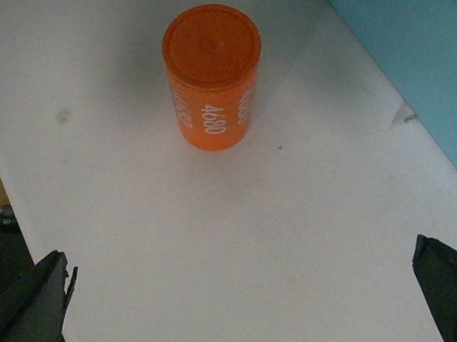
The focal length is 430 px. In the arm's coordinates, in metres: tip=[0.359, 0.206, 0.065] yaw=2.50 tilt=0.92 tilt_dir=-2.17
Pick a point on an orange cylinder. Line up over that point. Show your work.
Orange cylinder: at (211, 45)
Where the gripper would land: (213, 301)
Error right in the image ≈ -0.001 m
Error up in the image ≈ 0.104 m
Image right, in the arm's axes = (cos(yaw), sin(yaw)) = (cos(2.50), sin(2.50)) = (-0.801, 0.598)
Image up, in the arm's axes = (-sin(yaw), cos(yaw)) = (-0.598, -0.801)
Move = error right × image right + error up × image up = -0.001 × (-0.801, 0.598) + 0.104 × (-0.598, -0.801) = (-0.061, -0.084) m
New position = tip + move = (0.359, 0.206) + (-0.061, -0.084) = (0.298, 0.122) m
Length of the move = √((-0.061)² + (-0.084)²) = 0.104 m
Lined up before the move (within 0.02 m)? 0.104 ≥ 0.02, so no
